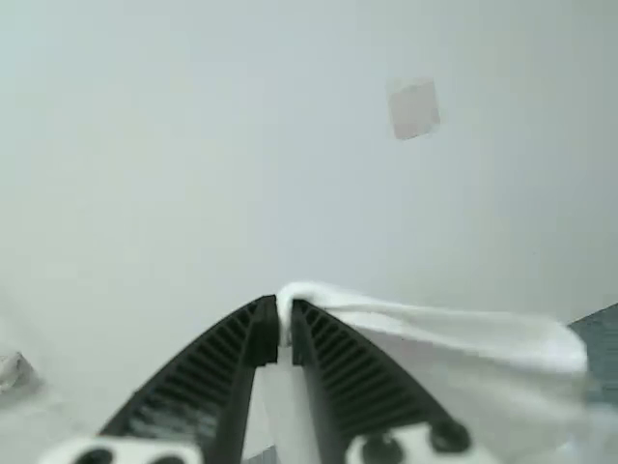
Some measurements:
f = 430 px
<question>Report the point-to-point distance between point (112, 256) and point (253, 46). [cm] Just the number.</question>
<answer>28</answer>
<question>Looking from the camera, how much further away is point (520, 145) than point (184, 85), in cm? Just the number.</question>
<answer>7</answer>
<question>how far is it the small pale square at pixel (414, 108) to point (195, 266)
[cm] Just the number.</question>
<answer>31</answer>
<question>The small pale square at pixel (414, 108): more than 70 cm from the lens or not? Write 1 for yes and 0 for no.</question>
<answer>0</answer>
<question>How far does point (112, 256) lie from the point of view of this shot, in cm? Just the number.</question>
<answer>49</answer>
